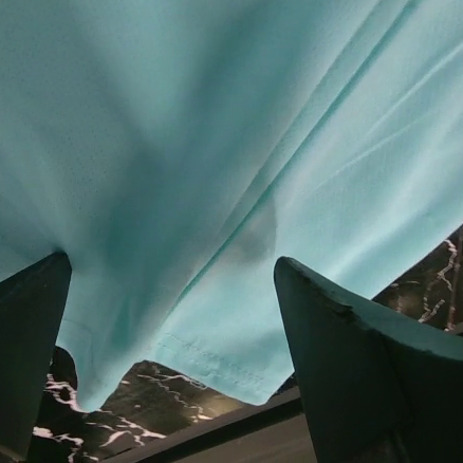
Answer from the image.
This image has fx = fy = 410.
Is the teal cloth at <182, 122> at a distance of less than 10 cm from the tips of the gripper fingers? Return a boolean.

True

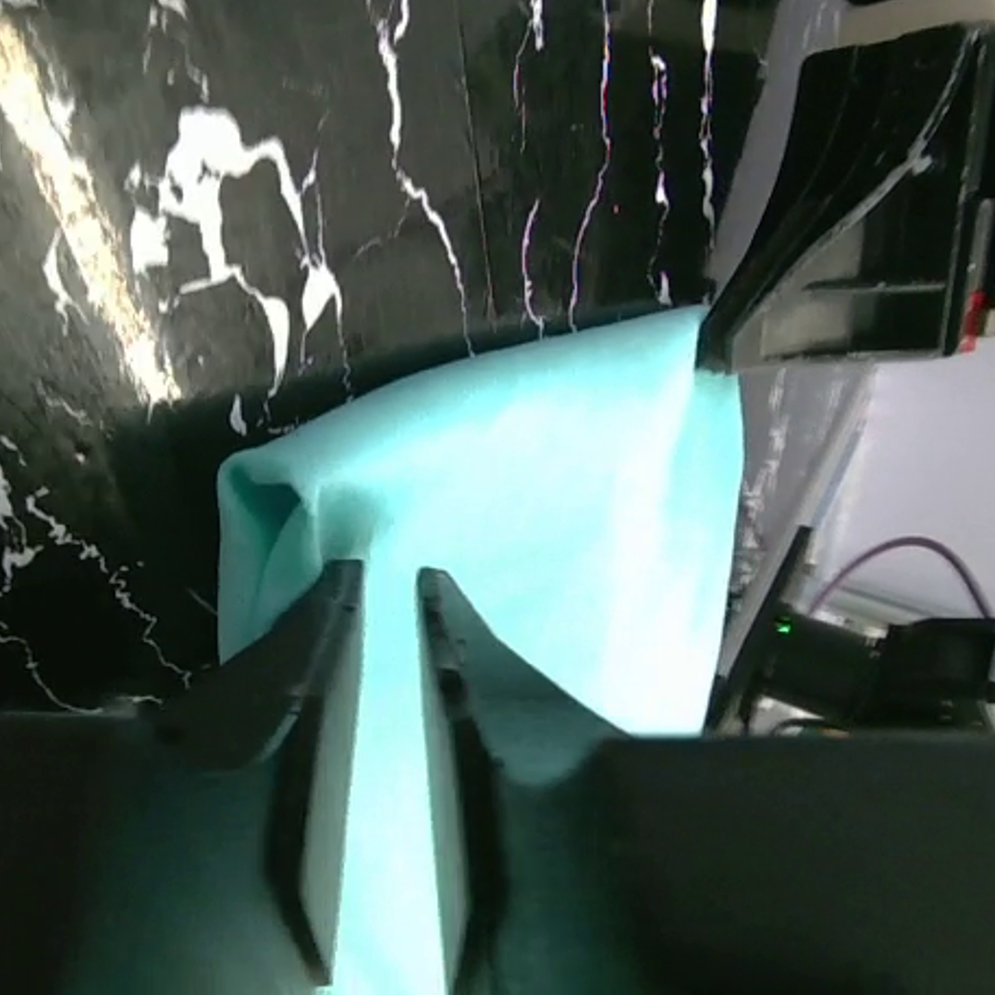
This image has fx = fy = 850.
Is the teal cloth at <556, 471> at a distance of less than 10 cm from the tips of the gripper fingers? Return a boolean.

True

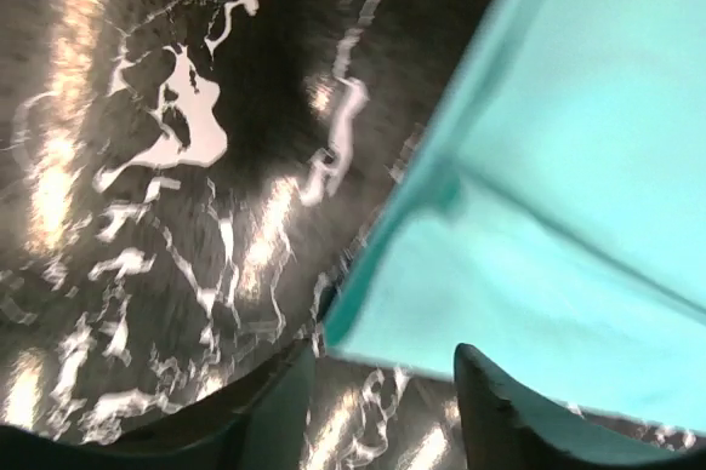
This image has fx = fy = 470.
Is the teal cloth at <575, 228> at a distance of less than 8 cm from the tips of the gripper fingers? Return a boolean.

False

